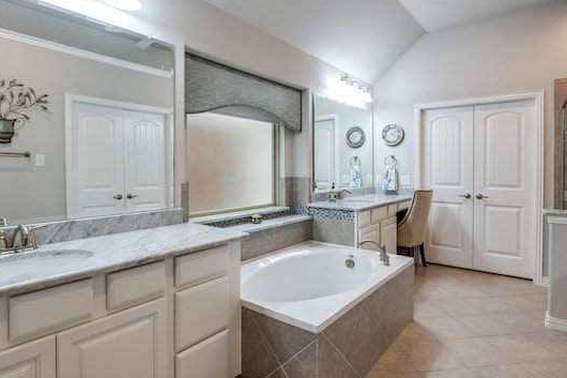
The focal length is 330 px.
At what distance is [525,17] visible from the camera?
132 inches

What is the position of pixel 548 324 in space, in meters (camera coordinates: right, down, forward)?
(2.01, 1.03, 2.51)

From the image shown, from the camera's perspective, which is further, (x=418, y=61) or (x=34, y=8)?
(x=418, y=61)

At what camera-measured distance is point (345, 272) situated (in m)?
2.73

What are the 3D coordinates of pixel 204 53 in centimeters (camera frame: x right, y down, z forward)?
(-55, -95, 225)

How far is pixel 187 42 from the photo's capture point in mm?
2145

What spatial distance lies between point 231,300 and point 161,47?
1.59 meters

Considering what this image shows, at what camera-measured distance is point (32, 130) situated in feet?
5.15

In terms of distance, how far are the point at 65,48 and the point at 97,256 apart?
43.1 inches

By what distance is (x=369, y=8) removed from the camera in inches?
120

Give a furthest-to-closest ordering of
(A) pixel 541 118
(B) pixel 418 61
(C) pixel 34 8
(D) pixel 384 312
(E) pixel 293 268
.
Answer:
(B) pixel 418 61 → (A) pixel 541 118 → (E) pixel 293 268 → (D) pixel 384 312 → (C) pixel 34 8

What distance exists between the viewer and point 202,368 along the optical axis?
1635 mm

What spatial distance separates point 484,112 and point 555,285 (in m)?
2.05

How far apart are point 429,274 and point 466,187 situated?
1.12 meters

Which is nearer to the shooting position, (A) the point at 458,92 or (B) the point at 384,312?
(B) the point at 384,312

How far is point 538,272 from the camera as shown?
342cm

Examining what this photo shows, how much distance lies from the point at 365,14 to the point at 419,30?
3.71 ft

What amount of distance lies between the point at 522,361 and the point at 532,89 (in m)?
2.71

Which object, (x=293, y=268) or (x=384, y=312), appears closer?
(x=384, y=312)

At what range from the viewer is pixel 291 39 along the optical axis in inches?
114

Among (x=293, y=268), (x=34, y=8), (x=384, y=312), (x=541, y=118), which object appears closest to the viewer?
(x=34, y=8)

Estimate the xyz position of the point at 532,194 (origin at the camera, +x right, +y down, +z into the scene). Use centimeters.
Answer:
(265, 5, 347)

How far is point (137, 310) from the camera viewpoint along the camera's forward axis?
137 centimetres
